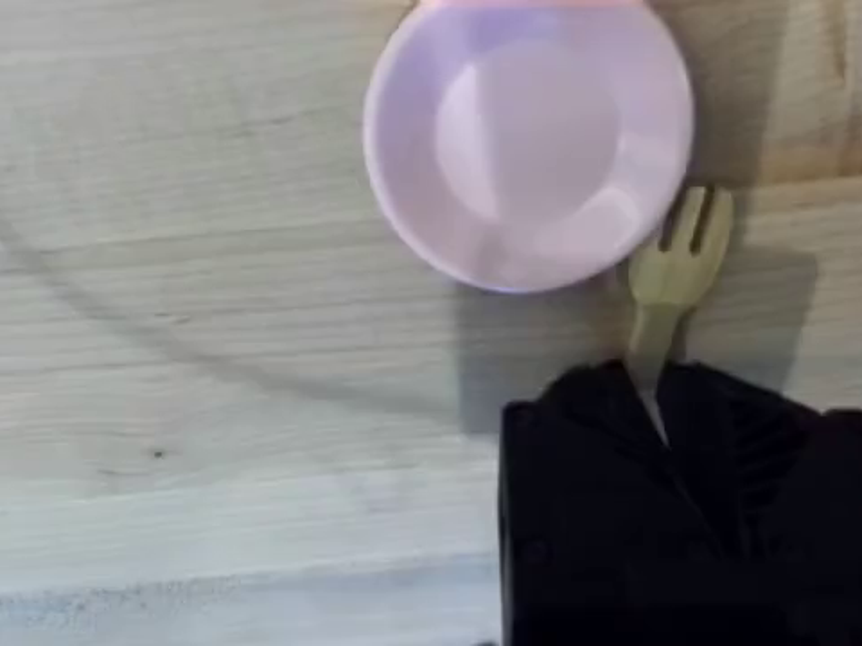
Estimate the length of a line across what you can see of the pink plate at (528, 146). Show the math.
Actual size: about 7.9 cm
Opposite edges: (363, 147), (690, 147)
Size in the image = 690 - 363 = 327 px
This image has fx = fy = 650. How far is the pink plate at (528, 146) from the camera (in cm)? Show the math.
Depth = focal length * actual size / size in the image = 650 * 7.9 / 327 = 15.7 cm
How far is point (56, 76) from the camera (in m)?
0.156
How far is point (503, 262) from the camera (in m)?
0.175
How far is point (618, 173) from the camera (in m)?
0.166
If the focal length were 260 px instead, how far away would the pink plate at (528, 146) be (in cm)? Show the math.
Depth = focal length * actual size / size in the image = 260 * 7.9 / 327 = 6.3 cm
